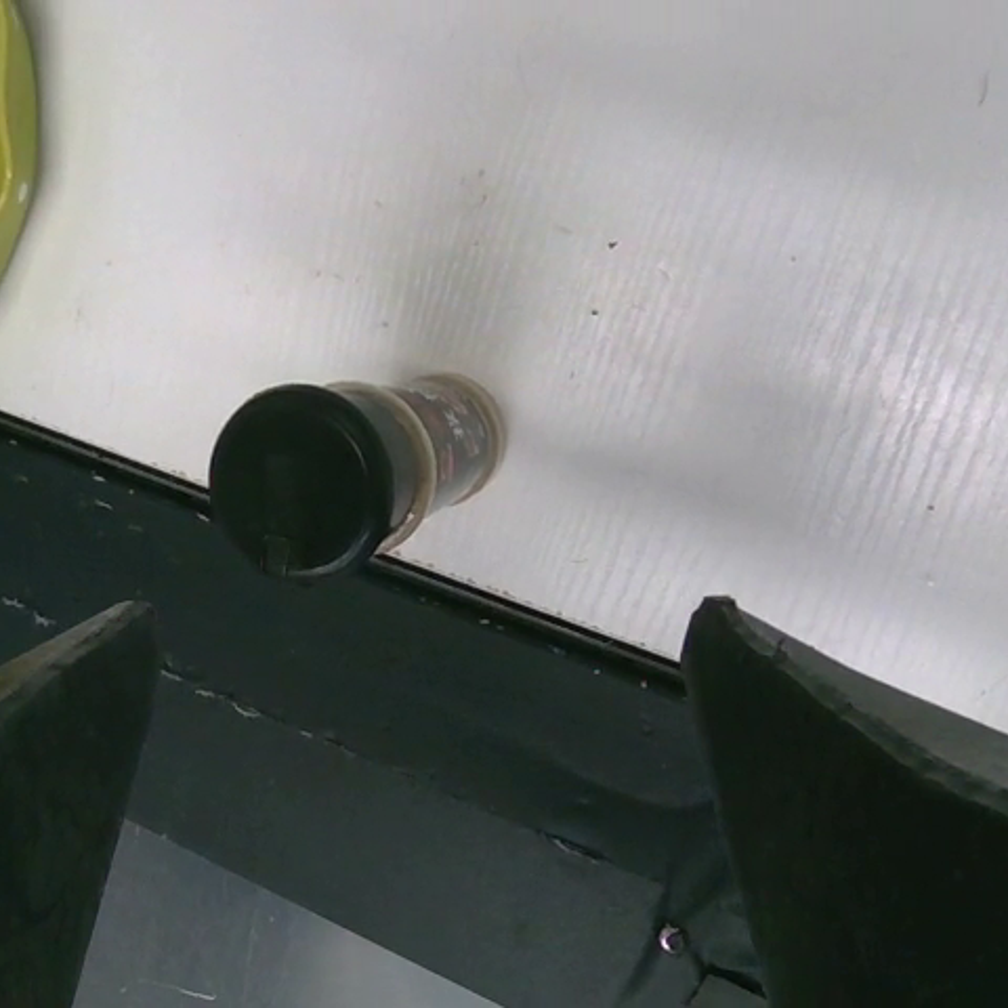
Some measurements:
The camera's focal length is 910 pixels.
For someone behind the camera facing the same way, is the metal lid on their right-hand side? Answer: no
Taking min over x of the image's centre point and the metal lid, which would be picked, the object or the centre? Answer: the object
